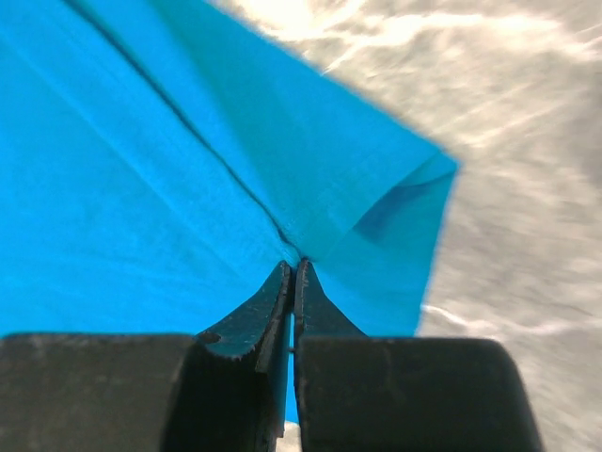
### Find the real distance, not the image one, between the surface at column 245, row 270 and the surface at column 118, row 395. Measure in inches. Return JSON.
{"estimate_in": 8.9}

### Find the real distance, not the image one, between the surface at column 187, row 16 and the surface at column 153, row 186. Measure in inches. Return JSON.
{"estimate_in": 4.2}

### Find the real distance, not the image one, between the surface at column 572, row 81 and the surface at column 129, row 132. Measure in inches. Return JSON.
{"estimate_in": 10.5}

